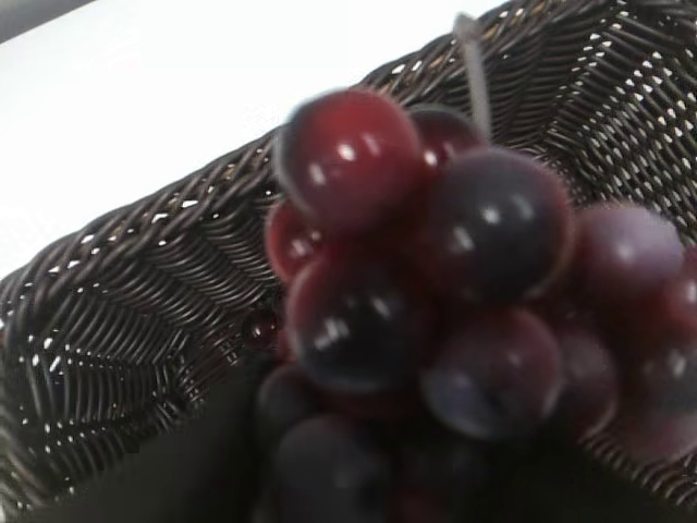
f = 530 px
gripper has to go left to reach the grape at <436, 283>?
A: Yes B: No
B

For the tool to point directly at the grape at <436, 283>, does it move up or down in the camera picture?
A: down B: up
B

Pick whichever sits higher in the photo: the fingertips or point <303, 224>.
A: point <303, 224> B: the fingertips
A

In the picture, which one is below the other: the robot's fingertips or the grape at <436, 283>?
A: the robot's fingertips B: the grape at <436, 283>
A

